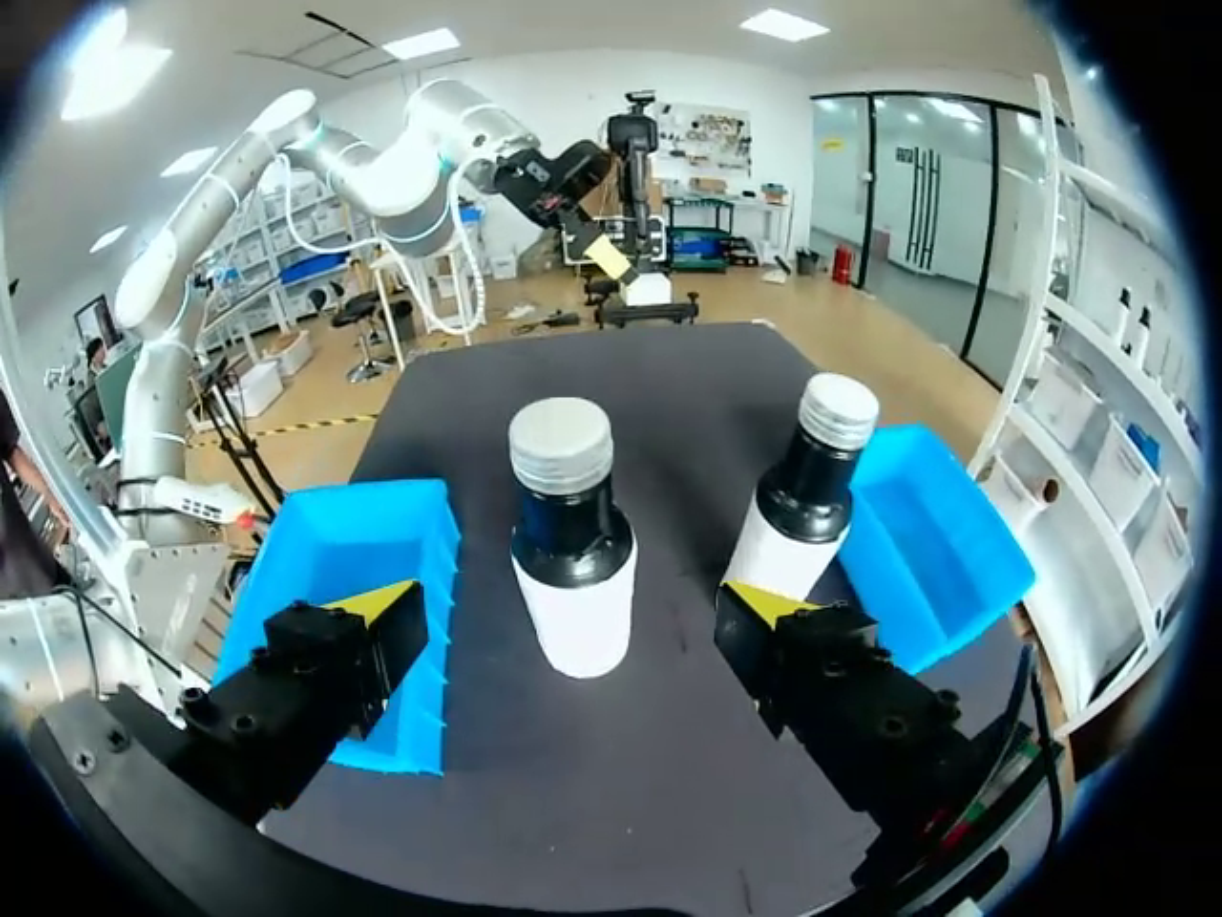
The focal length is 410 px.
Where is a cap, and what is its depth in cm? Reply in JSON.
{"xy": [562, 449], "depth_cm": 14.1}
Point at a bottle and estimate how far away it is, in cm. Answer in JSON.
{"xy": [799, 514], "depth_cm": 19.1}
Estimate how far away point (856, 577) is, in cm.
28.0
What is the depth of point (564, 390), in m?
0.552
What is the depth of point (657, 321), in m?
2.587
